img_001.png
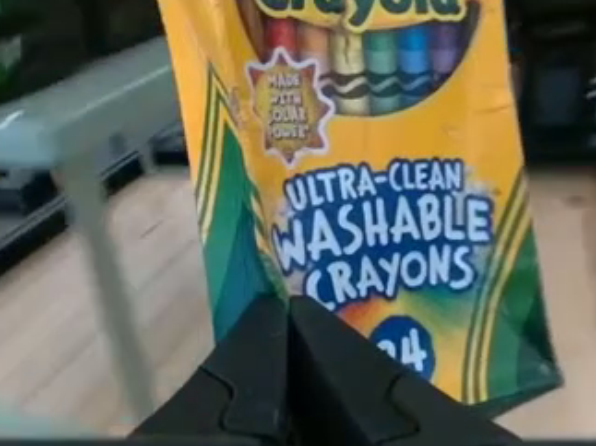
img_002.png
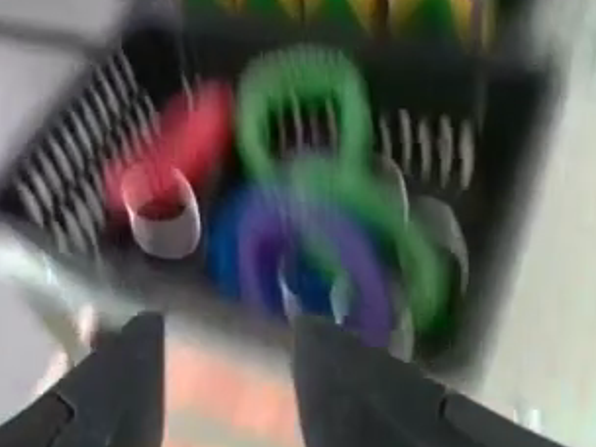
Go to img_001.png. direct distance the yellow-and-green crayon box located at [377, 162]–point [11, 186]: 112.1 inches.
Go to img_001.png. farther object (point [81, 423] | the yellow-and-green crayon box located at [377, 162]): Point [81, 423].
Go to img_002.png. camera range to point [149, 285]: 8.7 inches.
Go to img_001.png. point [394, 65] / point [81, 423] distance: 9.2 inches.
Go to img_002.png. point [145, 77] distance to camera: 9.8 inches.
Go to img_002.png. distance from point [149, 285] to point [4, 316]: 52.3 inches.
